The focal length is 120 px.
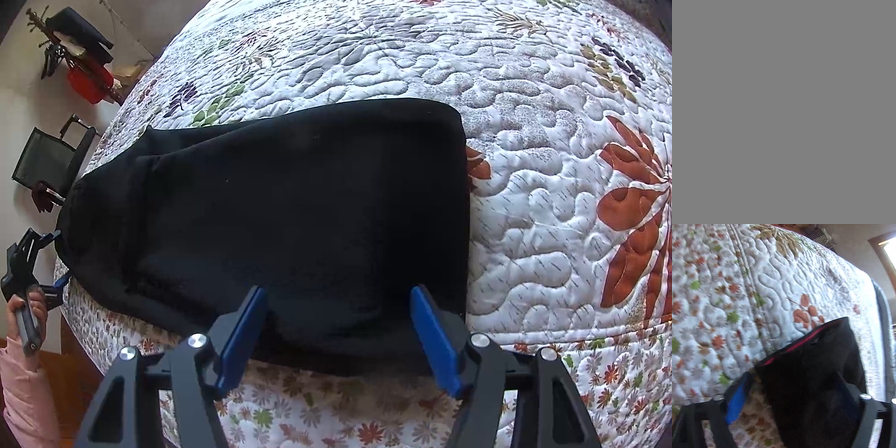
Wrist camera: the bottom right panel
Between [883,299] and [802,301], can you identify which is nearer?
[802,301]

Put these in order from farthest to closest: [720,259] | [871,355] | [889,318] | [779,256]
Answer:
[889,318], [871,355], [779,256], [720,259]

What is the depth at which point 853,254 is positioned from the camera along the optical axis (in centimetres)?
137.3

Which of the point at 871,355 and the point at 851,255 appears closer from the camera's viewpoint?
the point at 871,355

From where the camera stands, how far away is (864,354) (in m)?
0.35

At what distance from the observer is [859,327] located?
0.36 meters

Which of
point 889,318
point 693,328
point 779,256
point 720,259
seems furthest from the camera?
point 889,318

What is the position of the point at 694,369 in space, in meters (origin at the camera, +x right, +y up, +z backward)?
(-0.080, -0.028, -0.082)

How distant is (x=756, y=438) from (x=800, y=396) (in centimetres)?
7.9

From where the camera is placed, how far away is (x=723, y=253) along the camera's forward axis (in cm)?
11.3

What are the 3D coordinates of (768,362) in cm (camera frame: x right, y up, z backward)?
(-1.5, -2.6, -11.7)

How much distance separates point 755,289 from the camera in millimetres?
134

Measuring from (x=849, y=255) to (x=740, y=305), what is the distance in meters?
2.12

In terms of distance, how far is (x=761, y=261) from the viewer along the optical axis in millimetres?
143

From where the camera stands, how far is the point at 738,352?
4.42 inches

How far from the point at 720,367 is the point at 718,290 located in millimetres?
77

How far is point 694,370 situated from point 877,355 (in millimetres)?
894

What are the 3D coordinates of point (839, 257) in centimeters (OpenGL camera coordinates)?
(27.3, 40.5, -47.8)

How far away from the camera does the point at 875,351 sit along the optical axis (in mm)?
569

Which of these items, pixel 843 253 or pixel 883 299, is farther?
pixel 843 253

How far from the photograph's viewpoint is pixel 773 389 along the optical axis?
0.11 meters

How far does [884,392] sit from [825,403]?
107.1 cm

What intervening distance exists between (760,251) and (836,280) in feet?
0.86
